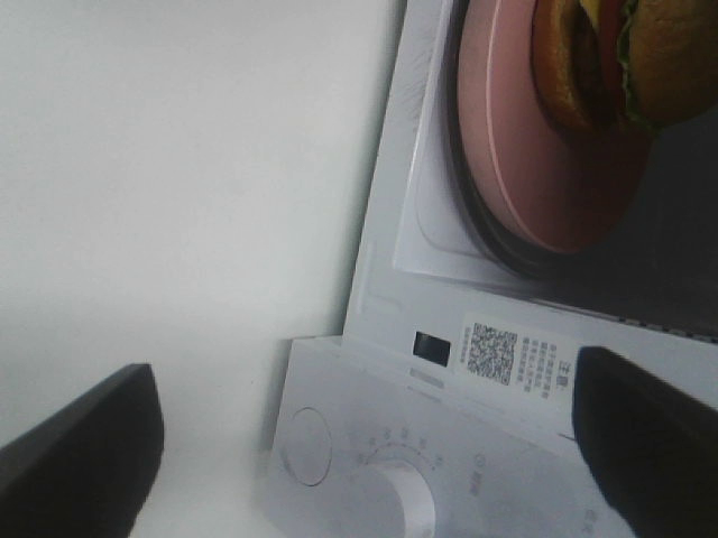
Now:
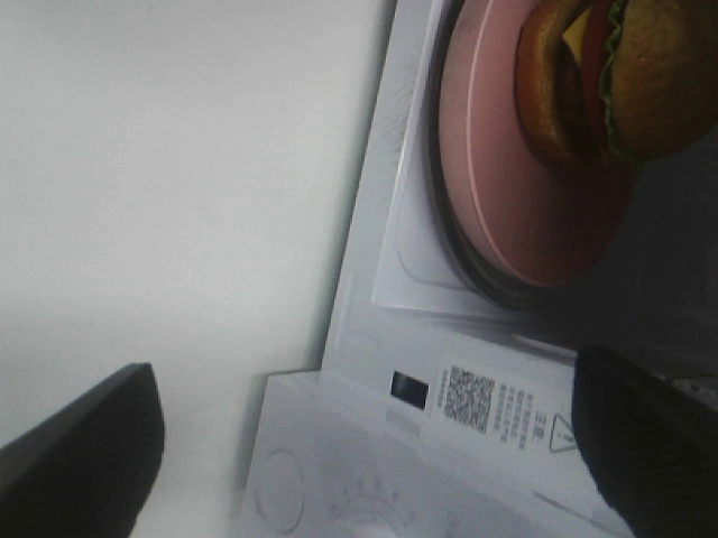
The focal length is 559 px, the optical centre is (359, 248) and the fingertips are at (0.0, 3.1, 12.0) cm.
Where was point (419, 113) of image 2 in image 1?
[437, 81]
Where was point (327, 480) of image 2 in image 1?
[353, 433]
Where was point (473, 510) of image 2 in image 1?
[499, 454]
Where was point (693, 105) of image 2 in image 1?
[711, 68]
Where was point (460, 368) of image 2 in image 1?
[483, 324]
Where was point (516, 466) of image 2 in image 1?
[540, 412]
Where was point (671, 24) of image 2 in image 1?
out of view
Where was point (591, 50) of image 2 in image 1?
[608, 16]
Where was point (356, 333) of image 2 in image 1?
[377, 297]
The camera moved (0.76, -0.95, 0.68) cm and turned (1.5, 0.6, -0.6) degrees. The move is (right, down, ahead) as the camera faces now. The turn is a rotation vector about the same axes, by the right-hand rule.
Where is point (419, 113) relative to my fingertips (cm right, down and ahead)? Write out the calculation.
In image 1: (437, 81)
Lens distortion: small
With the camera's turn undone = (437, 81) rotated by (-1.5, -0.6, 0.6) degrees = (432, 98)
Parallax in y = 98 - 113 = -15 px
Pixels from centre = 98 - 248 = -150 px
Depth = (focal length * move down - pixels from centre * move ahead) / parallax = (559 * (-0.95) - (-150) * 0.68) / (-15) = (-531.05 - (-102)) / (-15) = -429.05 / (-15) = 28.6 cm
Right of the camera = (x - centre x) * depth / focal length = (419 - 359) * 28.6 / 559 = 3.1 cm
Down from the camera = (y - centre y) * depth / focal length = (113 - 248) * 28.6 / 559 = -6.9 cm
From the fingertips = (right, down, depth) - fingertips = (3.1, -6.9, 28.6) - (0.0, 3.1, 12.0) = (3.1, -10.0, 16.6) cm
Between the fingers? no
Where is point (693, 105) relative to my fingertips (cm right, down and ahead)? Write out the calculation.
In image 1: (711, 68)
Lens distortion: small
With the camera's turn undone = (711, 68) rotated by (-1.5, -0.6, 0.6) degrees = (702, 89)
Parallax in y = 89 - 105 = -16 px
Pixels from centre = 89 - 248 = -159 px
Depth = (focal length * move down - pixels from centre * move ahead) / parallax = (559 * (-0.95) - (-159) * 0.68) / (-16) = (-531.05 - (-108.12)) / (-16) = -422.93 / (-16) = 26.4 cm
Right of the camera ~ 15.6 cm
Down from the camera ~ -6.6 cm
From the fingertips = (right, down, depth) - fingertips = (15.6, -6.6, 26.4) - (0.0, 3.1, 12.0) = (15.6, -9.7, 14.4) cm
Between the fingers? no
